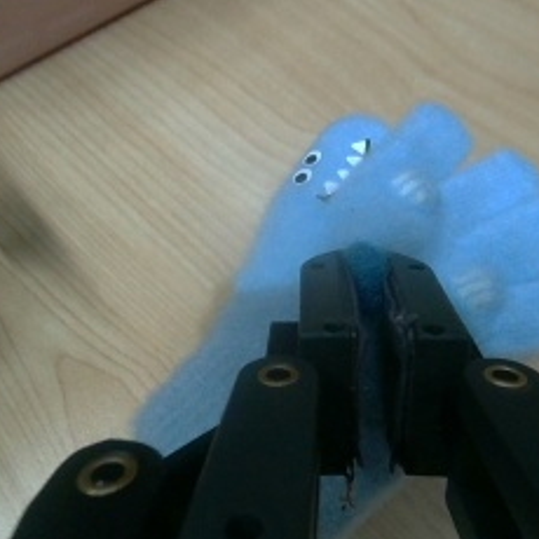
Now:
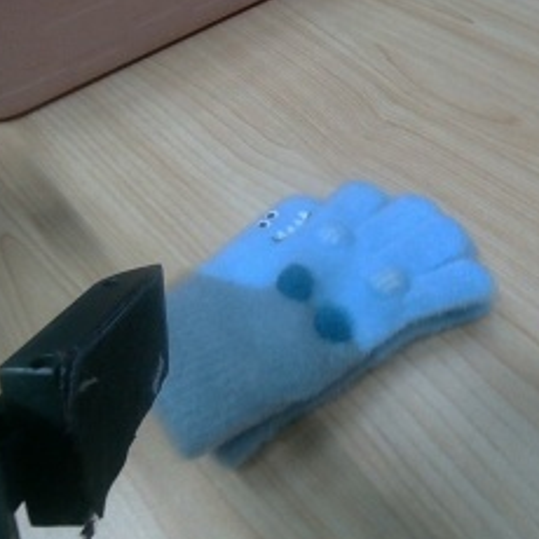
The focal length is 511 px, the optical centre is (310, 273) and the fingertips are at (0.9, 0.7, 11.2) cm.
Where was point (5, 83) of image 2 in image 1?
out of view
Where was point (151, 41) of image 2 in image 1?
out of view
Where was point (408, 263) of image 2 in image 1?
[506, 266]
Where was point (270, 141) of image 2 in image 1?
[289, 124]
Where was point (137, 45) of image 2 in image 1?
[116, 1]
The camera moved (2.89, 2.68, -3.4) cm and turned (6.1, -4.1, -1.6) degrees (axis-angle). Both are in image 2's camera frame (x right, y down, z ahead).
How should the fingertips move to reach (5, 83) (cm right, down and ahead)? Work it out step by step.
Same point in image 1: out of view, so can't triangulate
Depth ≈ 26.3 cm
Right of the camera ≈ -15.9 cm
Down from the camera ≈ -9.9 cm
Offset = (right, down, depth) - fingertips = (-15.9, -9.9, 26.3) - (0.9, 0.7, 11.2) = (-16.8, -10.6, 15.1) cm
Between the fingers? no
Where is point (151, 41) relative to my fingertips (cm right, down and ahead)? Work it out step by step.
Same point in image 1: out of view, so can't triangulate
Depth ≈ 30.0 cm
Right of the camera ≈ -9.4 cm
Down from the camera ≈ -13.8 cm
Offset = (right, down, depth) - fingertips = (-9.4, -13.8, 30.0) - (0.9, 0.7, 11.2) = (-10.3, -14.5, 18.8) cm
Between the fingers? no
